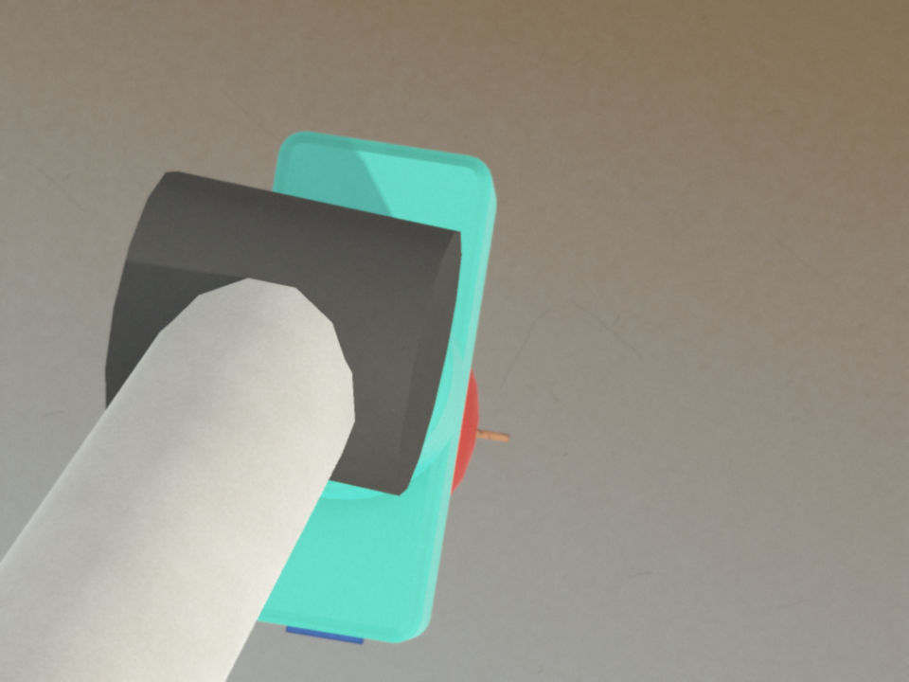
> Using depth, how far is point (369, 356) from point (477, 283)?
17.5 cm.
> closer one? point (245, 672) / point (191, 298)
Point (191, 298).
> Find the distance between point (369, 356) and the camera.
47.0 cm.
